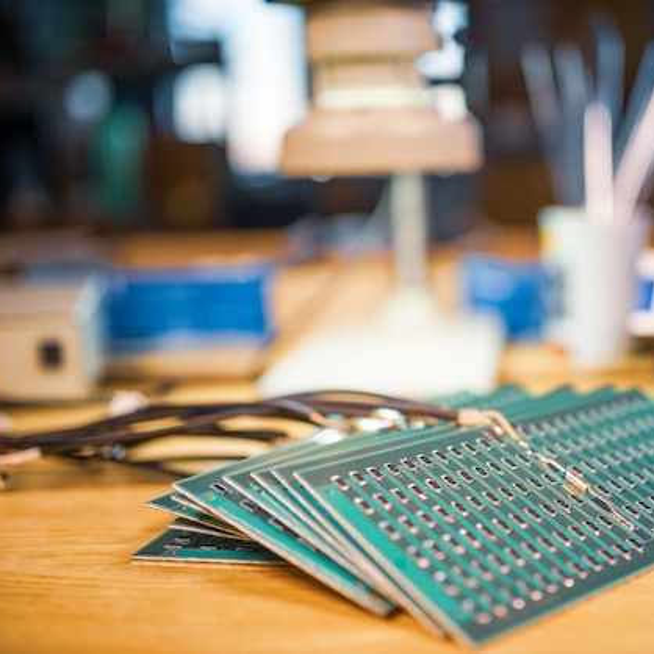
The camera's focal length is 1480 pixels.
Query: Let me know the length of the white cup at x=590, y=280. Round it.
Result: 4 in.
